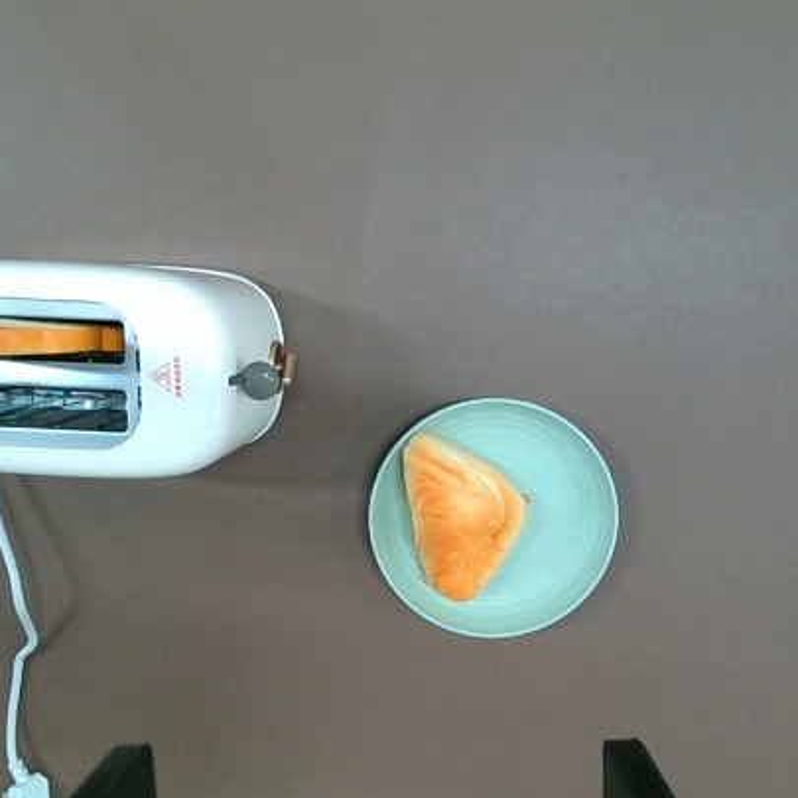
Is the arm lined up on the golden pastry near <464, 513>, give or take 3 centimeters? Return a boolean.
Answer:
false
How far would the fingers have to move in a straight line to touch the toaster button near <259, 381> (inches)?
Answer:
13.9 inches, roughly.
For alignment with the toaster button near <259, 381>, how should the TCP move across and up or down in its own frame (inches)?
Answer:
Aligning the claw with the toaster button near <259, 381> in gripper coordinates takes 4.0 inches to the left and 2.8 inches up.
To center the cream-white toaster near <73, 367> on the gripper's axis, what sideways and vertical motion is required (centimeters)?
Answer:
It's 21.0 centimeters to the left and 7.9 centimeters up in the gripper's frame.
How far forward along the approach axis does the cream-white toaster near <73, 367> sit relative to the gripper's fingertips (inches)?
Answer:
Around 12.4 inches to go.
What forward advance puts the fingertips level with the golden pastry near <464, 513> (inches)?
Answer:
I'd say 16.9 inches.
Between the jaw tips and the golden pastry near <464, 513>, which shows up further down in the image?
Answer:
In the image, the jaw tips appear further down.
